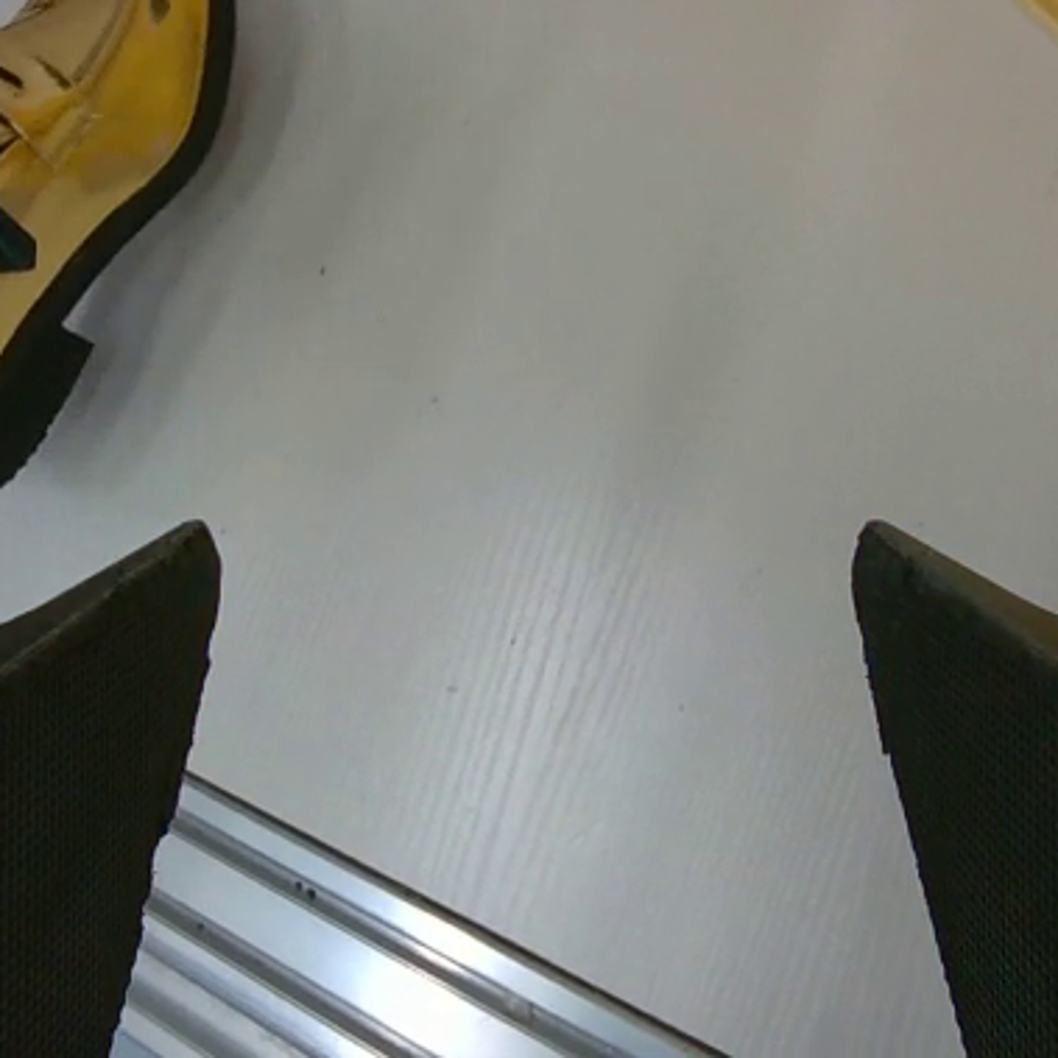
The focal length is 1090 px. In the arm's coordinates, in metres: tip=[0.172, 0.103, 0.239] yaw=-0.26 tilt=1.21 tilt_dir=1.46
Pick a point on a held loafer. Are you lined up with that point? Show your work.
Held loafer: pixel (48, 138)
Spot straight below the gripper: (797, 657)
Gap right in the picture ≈ -0.243 m
Gap up in the picture ≈ 0.189 m
Picture right, in the arm's axes = (cos(yaw), sin(yaw)) = (cos(-0.26), sin(-0.26)) = (0.966, -0.257)
Picture up, in the arm's axes = (-sin(yaw), cos(yaw)) = (0.257, 0.966)
Move = gap right × picture right + gap up × picture up = -0.243 × (0.966, -0.257) + 0.189 × (0.257, 0.966) = (-0.186, 0.245) m
New position = tip + move = (0.172, 0.103) + (-0.186, 0.245) = (-0.014, 0.348) m
Length of the move = √((-0.186)² + 0.245²) = 0.308 m
Lined up (within 0.02 m)? 0.308 ≥ 0.02, so no
